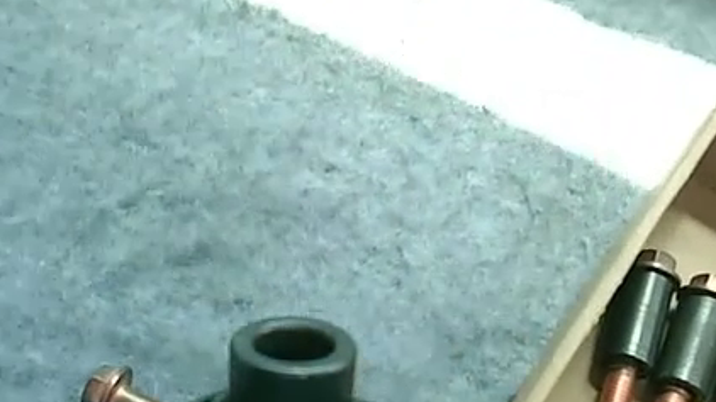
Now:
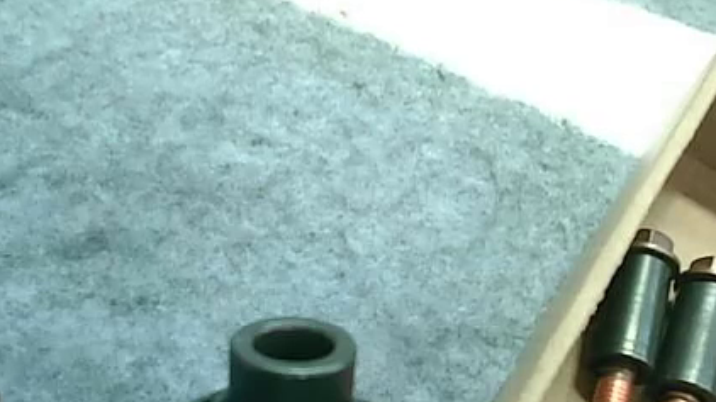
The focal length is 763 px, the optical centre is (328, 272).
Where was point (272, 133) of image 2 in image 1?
[342, 161]
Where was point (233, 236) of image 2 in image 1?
[310, 249]
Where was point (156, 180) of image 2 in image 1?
[249, 202]
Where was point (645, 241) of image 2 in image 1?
[650, 260]
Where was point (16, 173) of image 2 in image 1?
[137, 195]
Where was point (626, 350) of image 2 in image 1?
[631, 351]
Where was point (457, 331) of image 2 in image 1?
[491, 331]
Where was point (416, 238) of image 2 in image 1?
[460, 252]
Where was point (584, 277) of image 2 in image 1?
[594, 289]
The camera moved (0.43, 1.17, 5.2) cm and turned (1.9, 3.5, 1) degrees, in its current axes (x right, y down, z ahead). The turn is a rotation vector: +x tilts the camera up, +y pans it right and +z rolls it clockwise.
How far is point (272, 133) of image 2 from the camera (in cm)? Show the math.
Same point in image 1: (342, 161)
Lens distortion: small
Without the rotation = (342, 161) rotated by (-1.9, -3.5, -1) degrees = (294, 187)
Parallax in y = 187 - 133 = 54 px
Pixels from centre = 187 - 272 = -85 px
Depth = (focal length · move down - pixels from centre · move ahead) / parallax = (763 · 1.17 - (-85) · 5.2) / 54 = (892.71 - (-442)) / 54 = 1334.71 / 54 = 24.7 cm
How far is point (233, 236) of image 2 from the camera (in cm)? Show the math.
Same point in image 1: (310, 249)
Lens distortion: small
Without the rotation = (310, 249) rotated by (-1.9, -3.5, -1) degrees = (263, 275)
Parallax in y = 275 - 236 = 39 px
Pixels from centre = 275 - 272 = 3 px
Depth = (focal length · move down - pixels from centre · move ahead) / parallax = (763 · 1.17 - 3 · 5.2) / 39 = (892.71 - 15.6) / 39 = 877.11 / 39 = 22.5 cm
